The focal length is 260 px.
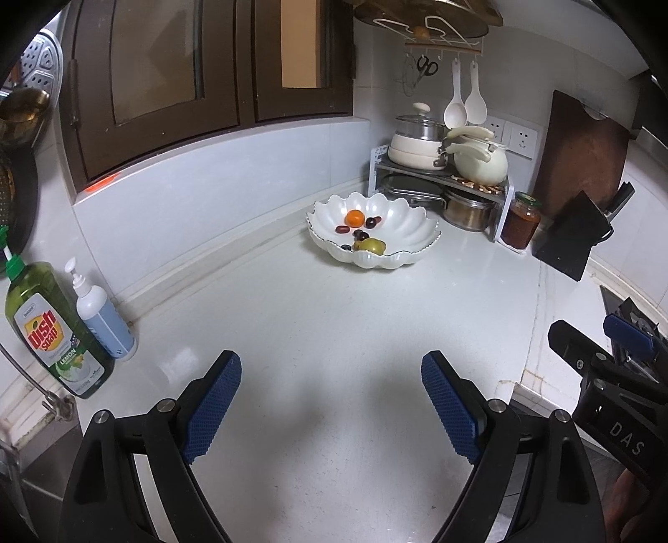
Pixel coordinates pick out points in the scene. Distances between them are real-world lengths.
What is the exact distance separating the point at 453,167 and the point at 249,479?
2.768 feet

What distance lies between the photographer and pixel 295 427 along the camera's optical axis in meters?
0.26

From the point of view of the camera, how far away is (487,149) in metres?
0.49

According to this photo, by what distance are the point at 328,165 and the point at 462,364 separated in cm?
56.3

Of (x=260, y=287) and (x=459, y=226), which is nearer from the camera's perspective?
(x=260, y=287)

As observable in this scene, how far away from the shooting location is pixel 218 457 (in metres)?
0.23

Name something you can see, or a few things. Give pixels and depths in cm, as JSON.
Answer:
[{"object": "white counter", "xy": [334, 318], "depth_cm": 39.8}]

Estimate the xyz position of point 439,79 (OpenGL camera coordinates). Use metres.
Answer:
(0.303, 0.571, -0.504)

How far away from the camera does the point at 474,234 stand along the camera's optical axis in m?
0.62

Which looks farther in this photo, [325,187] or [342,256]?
[325,187]

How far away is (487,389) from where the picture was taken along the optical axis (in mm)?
287

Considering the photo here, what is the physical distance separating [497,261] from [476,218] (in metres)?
0.14

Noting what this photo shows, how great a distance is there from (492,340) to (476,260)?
0.24 m

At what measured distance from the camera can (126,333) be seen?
30.5cm

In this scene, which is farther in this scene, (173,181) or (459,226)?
(459,226)

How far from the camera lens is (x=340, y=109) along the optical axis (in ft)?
2.09

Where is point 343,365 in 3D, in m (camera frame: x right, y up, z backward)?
(0.017, -0.110, -0.332)

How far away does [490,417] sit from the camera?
0.208ft
